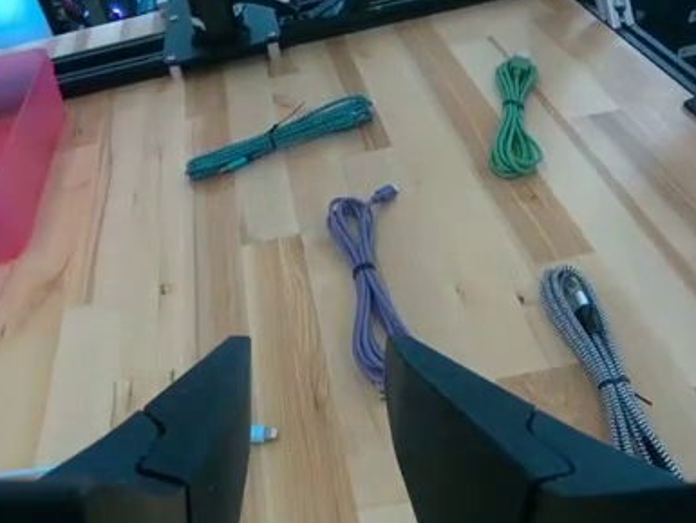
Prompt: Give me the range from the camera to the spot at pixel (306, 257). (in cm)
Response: The spot at pixel (306, 257) sits about 40.9cm away.

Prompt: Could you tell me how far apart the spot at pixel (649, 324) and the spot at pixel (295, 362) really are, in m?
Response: The distance is about 0.198m.

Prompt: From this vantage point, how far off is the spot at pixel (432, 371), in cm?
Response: 9.1cm from the camera.

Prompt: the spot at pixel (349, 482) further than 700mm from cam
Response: no

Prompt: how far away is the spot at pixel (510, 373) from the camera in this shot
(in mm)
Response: It's 332mm away.

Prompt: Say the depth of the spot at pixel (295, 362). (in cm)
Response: It's 34.8cm away.

